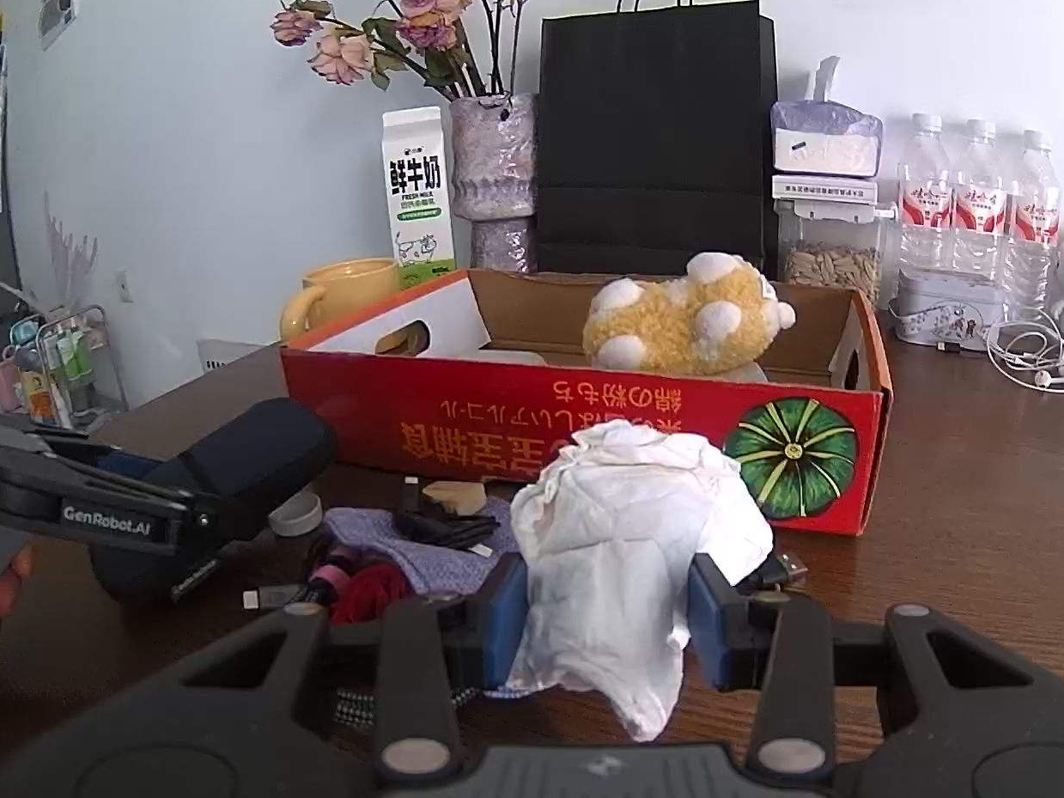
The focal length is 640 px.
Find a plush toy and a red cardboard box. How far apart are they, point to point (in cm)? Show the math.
Plush toy: at (708, 323), depth ≈ 30.1 cm
Red cardboard box: at (455, 405), depth ≈ 31.3 cm
Difference in the image plane ≈ 13.0 cm
Depth difference = 31.3 - 30.1 = 1.2 cm
Total distance = √(difference in the image plane² + depth difference²) = √(13.0² + 1.2²) = 13.1 cm
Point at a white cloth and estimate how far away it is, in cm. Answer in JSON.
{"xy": [612, 525], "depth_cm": 13.6}
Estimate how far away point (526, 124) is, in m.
0.668
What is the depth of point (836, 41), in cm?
58.9
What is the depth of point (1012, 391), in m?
0.448
